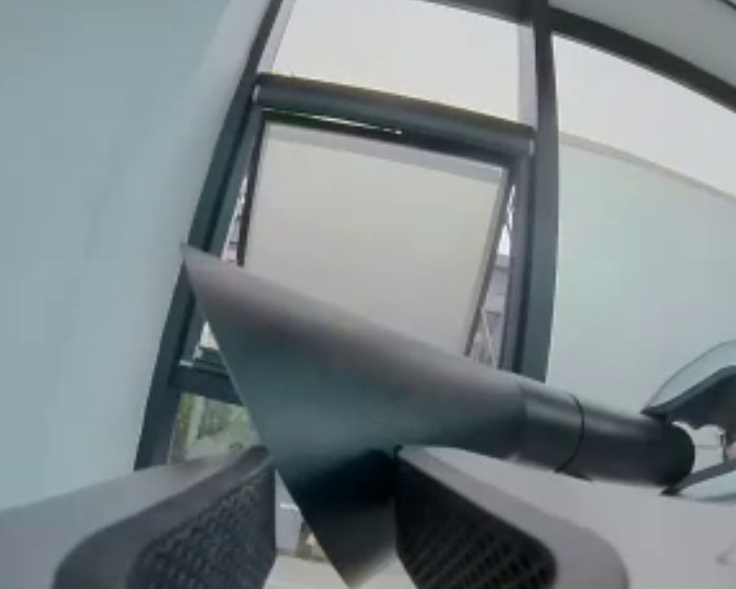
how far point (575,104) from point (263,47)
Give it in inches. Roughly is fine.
43 in
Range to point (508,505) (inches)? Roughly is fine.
3 in
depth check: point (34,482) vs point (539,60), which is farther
Point (539,60)
